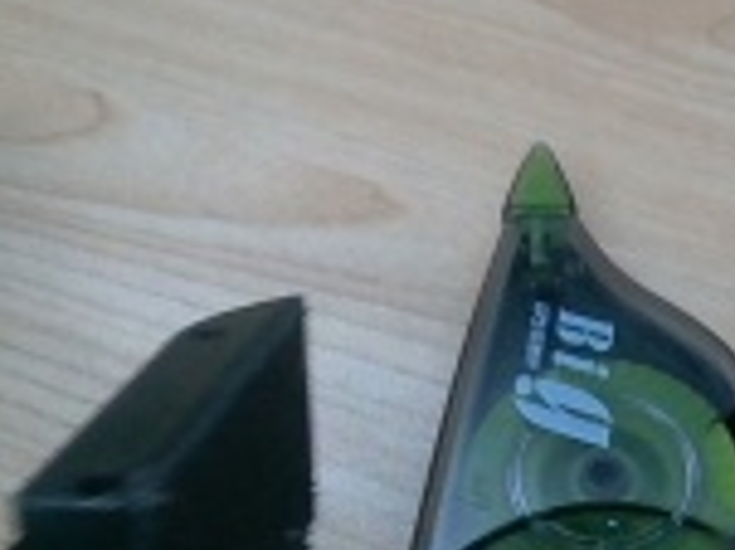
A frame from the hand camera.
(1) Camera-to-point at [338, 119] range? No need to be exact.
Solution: around 171 millimetres
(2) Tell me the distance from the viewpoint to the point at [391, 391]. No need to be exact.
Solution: around 140 millimetres
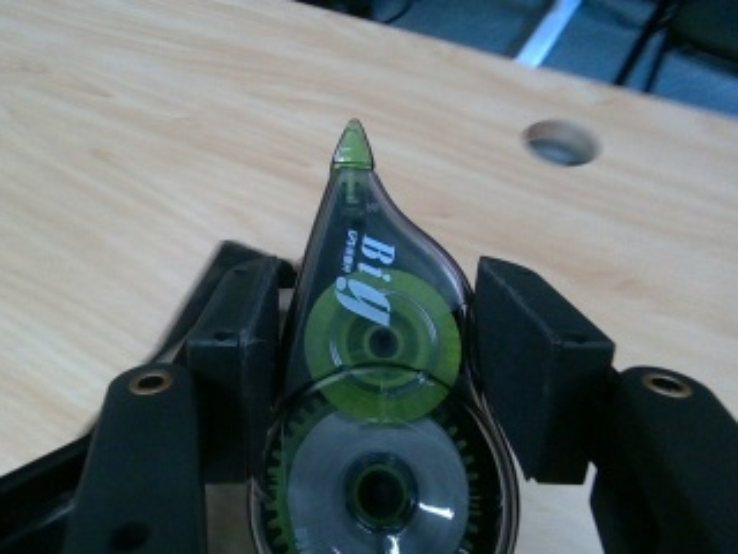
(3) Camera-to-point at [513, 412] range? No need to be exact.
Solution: around 82 millimetres
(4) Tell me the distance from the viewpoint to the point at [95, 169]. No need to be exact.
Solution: around 322 millimetres
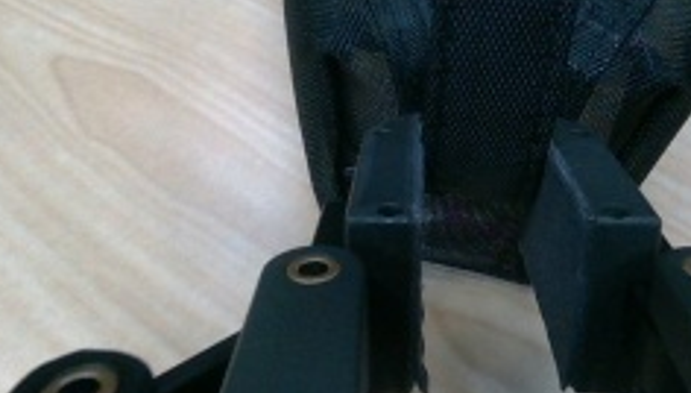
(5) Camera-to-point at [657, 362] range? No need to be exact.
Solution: around 71 millimetres
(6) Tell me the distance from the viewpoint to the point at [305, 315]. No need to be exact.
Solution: around 65 millimetres
